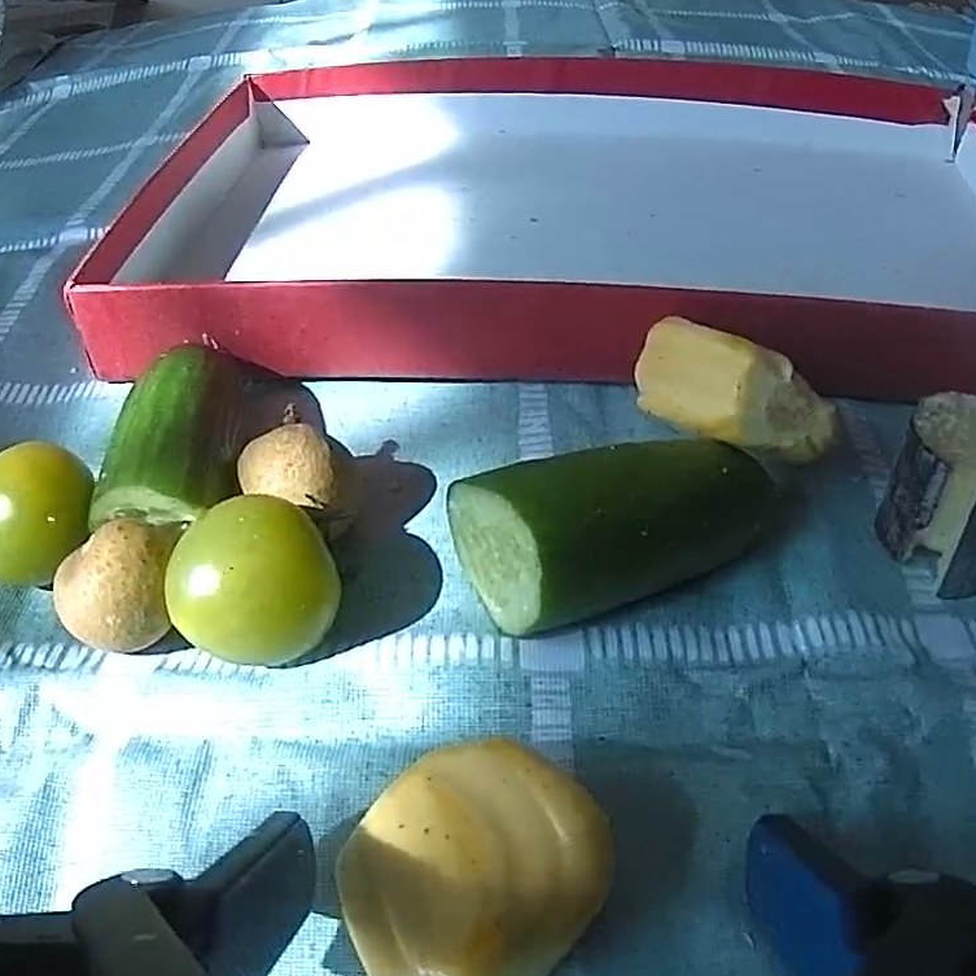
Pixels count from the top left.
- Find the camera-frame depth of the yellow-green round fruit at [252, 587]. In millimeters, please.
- Its depth is about 179 mm.
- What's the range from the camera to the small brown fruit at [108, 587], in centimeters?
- I'd say 18.3 cm.
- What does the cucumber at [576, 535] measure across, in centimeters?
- About 3.2 cm across.
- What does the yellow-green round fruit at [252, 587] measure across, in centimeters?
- 3.4 cm, roughly.
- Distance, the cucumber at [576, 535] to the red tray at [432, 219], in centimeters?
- Around 18.5 cm.
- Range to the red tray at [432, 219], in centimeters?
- I'd say 32.1 cm.
